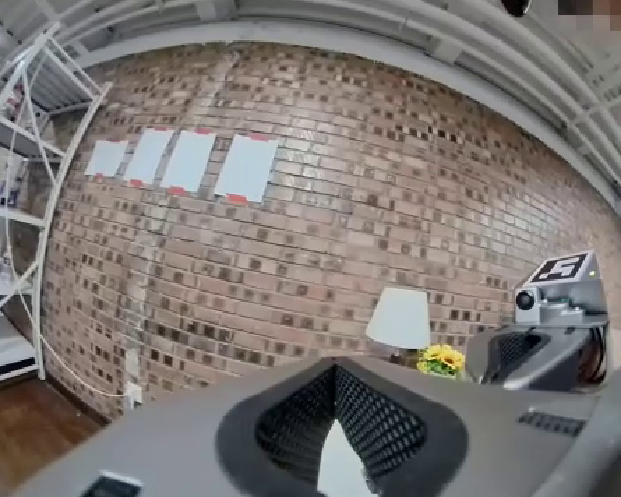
- What's the camera depth reading for the spot at 189,161?
- It's about 85.6 centimeters away.
- How far off is the spot at 325,85 from the spot at 162,250?
- Approximately 108.9 centimeters.
- Distance from camera to the spot at 402,112: does it exceed 44 centimeters?
- Yep
- Estimate how far the spot at 254,208 lies from the spot at 169,316 in the physical scene.
- About 56.9 centimeters apart.
- i need the depth for the spot at 169,316
- I'd say 77.1 centimeters.
- what is distance of the spot at 162,250 to the camera
- It's roughly 80.5 centimeters from the lens.
- Range to the spot at 325,85?
- I'd say 92.0 centimeters.
